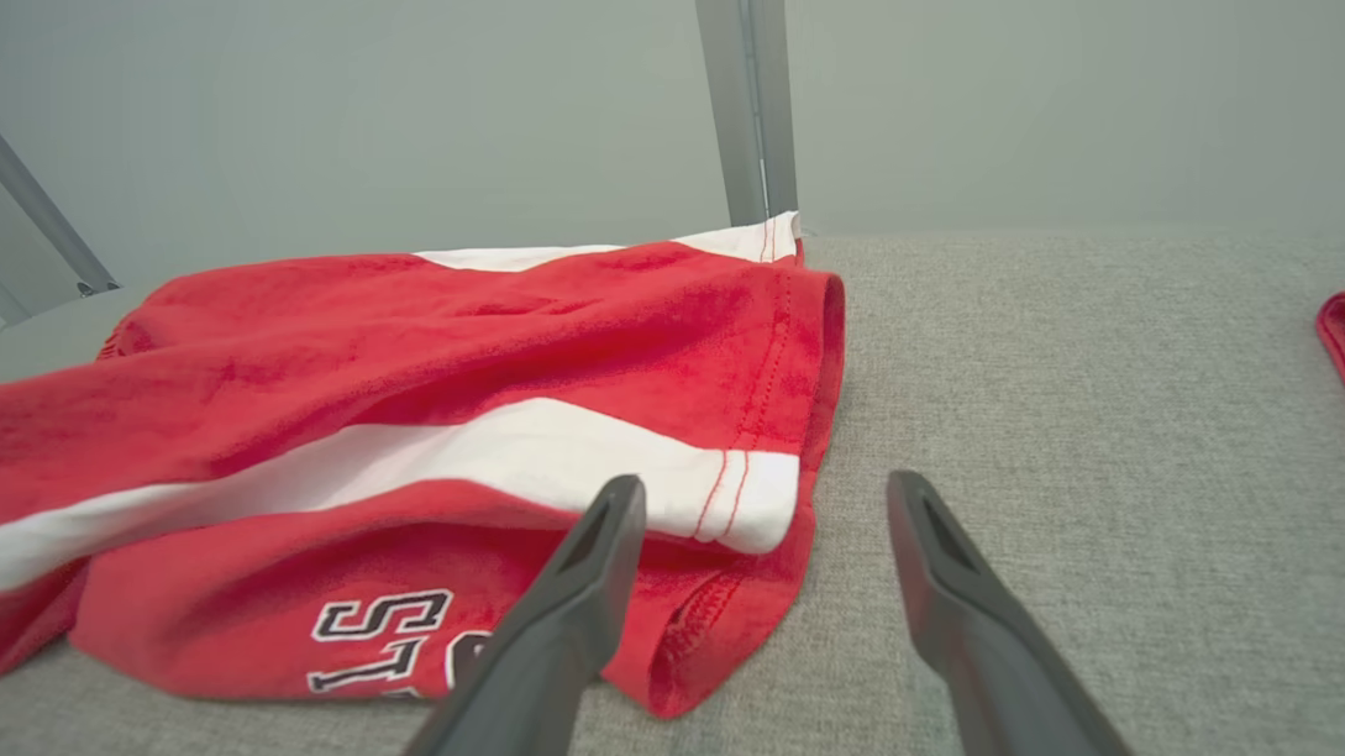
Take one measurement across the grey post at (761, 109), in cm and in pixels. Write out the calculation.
Physical span ≈ 7.3 cm
Edges: (713, 113), (790, 107)
Apparent span = sqrt((790 - 713)^2 + (113 - 107)^2) = 77 px
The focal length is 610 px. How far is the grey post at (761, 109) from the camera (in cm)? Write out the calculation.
Distance from the camera = focal length * physical span / apparent span = 610 * 7.3 / 77 = 57.8 cm
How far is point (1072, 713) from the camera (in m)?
0.065
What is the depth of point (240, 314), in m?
0.249
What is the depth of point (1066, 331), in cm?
21.8
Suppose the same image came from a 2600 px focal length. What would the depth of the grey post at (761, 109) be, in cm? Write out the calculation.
Distance from the camera = focal length * physical span / apparent span = 2600 * 7.3 / 77 = 246.5 cm
